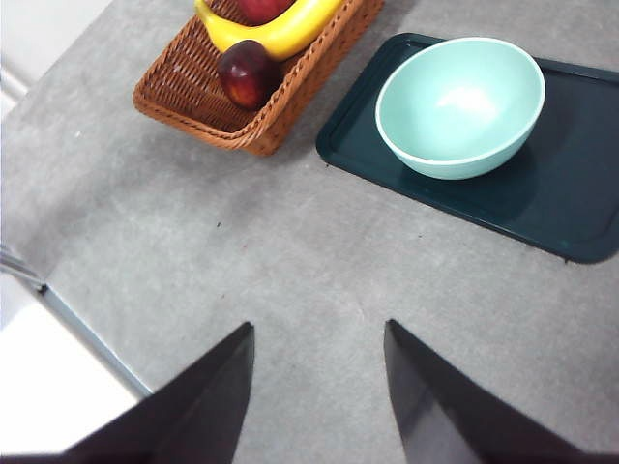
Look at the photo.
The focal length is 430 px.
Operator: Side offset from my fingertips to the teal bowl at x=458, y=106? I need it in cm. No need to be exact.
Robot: right by 12 centimeters
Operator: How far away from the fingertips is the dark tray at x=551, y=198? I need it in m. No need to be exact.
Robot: 0.27 meters
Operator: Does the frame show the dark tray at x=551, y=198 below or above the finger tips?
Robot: above
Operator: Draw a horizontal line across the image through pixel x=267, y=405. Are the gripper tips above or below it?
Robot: above
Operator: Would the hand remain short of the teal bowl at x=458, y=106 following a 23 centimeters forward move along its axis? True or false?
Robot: true
